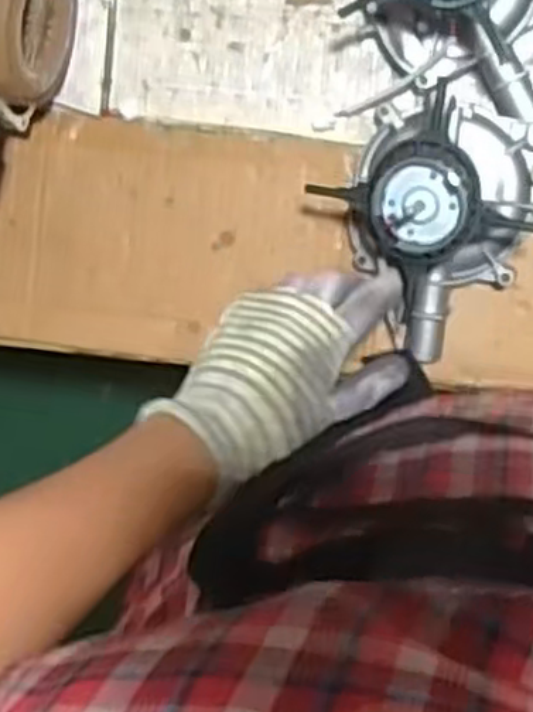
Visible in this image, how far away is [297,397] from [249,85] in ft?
0.70

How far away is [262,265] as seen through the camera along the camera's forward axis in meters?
0.64

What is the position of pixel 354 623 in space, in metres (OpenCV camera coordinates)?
(0.021, 0.060, 0.231)

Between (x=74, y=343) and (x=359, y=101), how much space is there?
0.823ft

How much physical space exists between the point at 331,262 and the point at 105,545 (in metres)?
0.24

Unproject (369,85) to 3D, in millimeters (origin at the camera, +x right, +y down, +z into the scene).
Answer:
(65, -171, 608)

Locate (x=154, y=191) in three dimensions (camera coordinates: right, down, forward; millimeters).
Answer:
(-72, -107, 644)

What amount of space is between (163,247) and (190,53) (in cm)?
12.6

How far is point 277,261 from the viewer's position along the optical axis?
0.64 metres

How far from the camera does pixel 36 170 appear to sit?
65.6 centimetres

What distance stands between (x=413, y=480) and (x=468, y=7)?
26.8 cm

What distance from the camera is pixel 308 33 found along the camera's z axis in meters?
0.61

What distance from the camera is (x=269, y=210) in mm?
631

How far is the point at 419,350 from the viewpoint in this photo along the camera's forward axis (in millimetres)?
603

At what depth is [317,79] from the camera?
0.61 m

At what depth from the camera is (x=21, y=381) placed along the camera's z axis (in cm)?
160.1

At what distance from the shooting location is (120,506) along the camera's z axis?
47.9cm

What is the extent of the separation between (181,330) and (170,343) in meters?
0.01
